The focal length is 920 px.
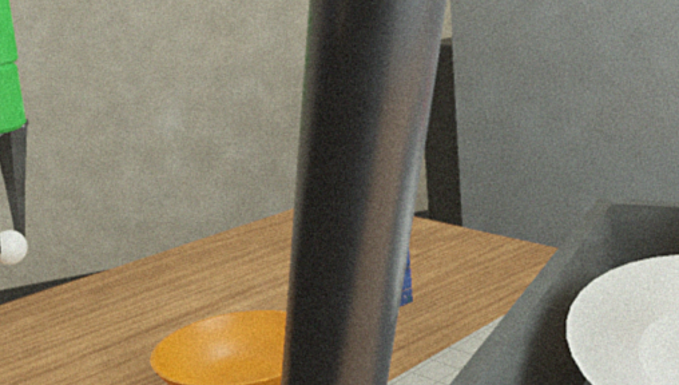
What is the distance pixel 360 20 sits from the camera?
0.273 meters

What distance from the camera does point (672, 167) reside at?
1241 millimetres

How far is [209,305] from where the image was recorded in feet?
3.157

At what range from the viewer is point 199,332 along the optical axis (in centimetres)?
82.5

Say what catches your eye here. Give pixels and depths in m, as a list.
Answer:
- bowl [225, 357]: 0.818 m
- ball [11, 247]: 0.813 m

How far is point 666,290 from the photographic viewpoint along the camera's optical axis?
59.0 centimetres

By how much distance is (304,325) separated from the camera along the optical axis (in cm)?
33.7

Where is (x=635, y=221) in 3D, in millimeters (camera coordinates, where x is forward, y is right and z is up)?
(772, 248, -24)

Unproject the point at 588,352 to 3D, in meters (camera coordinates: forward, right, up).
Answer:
(0.530, 0.144, -0.092)

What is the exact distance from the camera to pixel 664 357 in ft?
1.772

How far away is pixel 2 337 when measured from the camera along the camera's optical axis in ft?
3.049
